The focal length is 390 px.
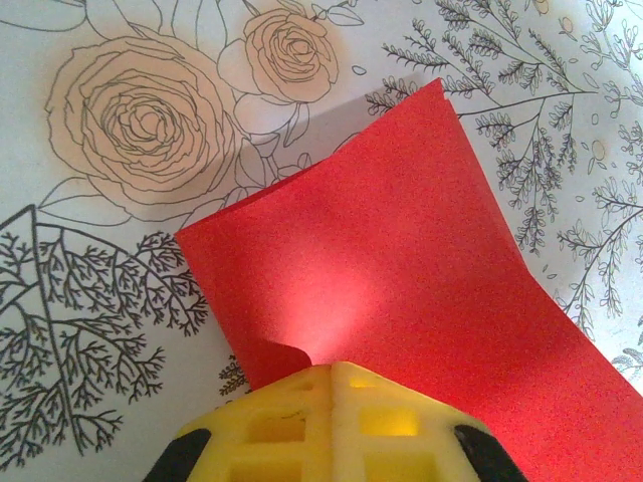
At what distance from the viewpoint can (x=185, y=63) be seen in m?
0.091

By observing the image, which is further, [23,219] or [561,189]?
[561,189]

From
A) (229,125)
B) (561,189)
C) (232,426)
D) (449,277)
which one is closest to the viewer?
(232,426)

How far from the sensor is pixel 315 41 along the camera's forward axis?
0.107 metres

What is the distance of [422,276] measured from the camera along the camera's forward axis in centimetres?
11.3

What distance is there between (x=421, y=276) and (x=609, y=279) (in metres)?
0.099

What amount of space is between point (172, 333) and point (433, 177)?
0.084 m

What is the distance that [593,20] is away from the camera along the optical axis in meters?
0.175

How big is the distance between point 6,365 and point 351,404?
6.3 centimetres

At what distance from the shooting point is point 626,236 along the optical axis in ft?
0.549

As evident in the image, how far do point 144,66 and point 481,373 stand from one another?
0.123 meters

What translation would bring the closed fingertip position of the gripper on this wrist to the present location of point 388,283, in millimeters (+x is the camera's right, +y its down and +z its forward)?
(16, -23, 14)

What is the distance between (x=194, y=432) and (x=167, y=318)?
0.027 meters

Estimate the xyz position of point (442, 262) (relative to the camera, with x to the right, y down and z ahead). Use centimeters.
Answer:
(3.5, 0.6, 11.7)

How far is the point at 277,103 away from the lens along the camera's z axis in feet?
0.328

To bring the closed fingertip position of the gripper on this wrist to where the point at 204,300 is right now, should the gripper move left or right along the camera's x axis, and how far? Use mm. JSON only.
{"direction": "left", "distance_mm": 29}

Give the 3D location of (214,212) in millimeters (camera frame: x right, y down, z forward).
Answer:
(-25, -7, 90)

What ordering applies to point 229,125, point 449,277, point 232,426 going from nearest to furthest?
point 232,426, point 229,125, point 449,277

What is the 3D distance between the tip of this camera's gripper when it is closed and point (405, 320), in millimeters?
29

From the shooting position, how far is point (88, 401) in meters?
0.075

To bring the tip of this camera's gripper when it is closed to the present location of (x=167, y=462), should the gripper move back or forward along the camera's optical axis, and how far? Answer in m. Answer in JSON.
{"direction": "back", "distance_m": 0.037}

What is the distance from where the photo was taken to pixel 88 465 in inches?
2.90

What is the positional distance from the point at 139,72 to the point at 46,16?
1.9cm

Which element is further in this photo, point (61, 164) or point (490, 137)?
point (490, 137)

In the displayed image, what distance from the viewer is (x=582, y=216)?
0.154 m

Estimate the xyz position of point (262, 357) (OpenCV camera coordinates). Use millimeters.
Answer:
(-14, 26, 89)

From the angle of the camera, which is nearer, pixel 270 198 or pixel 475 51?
pixel 270 198
